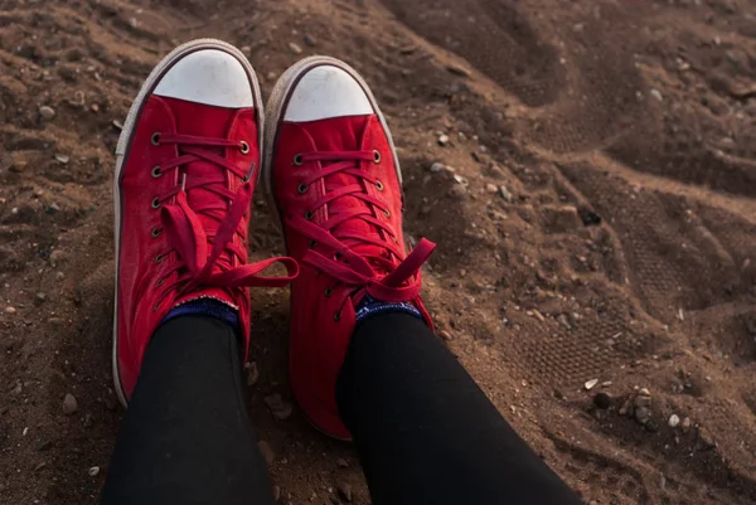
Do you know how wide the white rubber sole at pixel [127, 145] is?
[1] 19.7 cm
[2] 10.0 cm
2
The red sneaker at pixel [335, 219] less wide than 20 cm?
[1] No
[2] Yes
2
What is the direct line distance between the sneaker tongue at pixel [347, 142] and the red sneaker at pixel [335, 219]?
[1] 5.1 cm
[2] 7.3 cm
2
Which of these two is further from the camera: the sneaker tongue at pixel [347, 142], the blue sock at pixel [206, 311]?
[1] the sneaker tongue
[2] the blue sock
1
